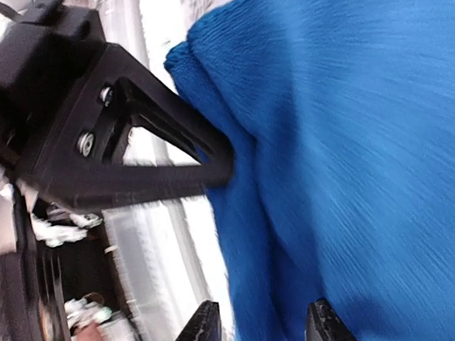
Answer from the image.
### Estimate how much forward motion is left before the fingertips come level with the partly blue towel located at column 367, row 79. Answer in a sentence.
The axial distance from the jaws to the partly blue towel located at column 367, row 79 is 2.2 cm.

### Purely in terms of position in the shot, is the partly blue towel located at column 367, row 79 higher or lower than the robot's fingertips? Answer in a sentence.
In the shot, the partly blue towel located at column 367, row 79 appears higher than the robot's fingertips.

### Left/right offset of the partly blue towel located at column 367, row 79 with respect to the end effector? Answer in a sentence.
In the left-right direction, the partly blue towel located at column 367, row 79 is displaced from the claw by 3.1 cm right.

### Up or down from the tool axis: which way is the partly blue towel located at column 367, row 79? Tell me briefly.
The gripper should go up.

